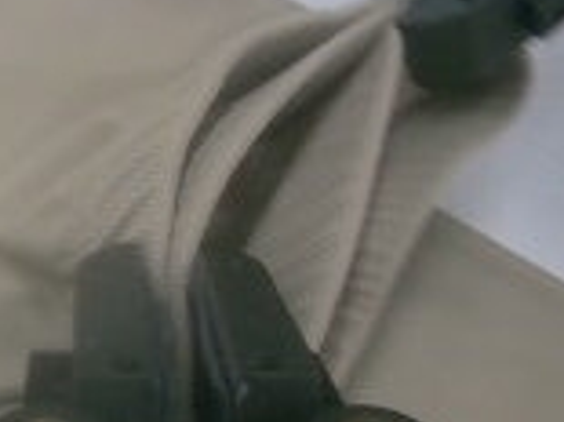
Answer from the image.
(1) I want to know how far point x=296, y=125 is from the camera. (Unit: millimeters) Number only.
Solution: 150
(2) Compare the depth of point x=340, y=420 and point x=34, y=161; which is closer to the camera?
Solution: point x=340, y=420
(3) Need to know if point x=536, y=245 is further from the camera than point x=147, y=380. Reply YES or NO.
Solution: YES
